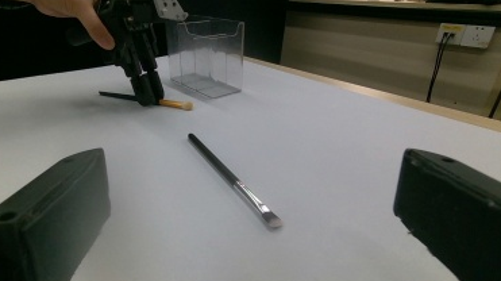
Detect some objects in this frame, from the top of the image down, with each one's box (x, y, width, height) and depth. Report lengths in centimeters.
- clear plastic container: [166, 16, 78, 83], 39.8 cm
- white power outlet: [435, 23, 31, 22], 115.3 cm
- white power outlet: [460, 26, 36, 23], 111.6 cm

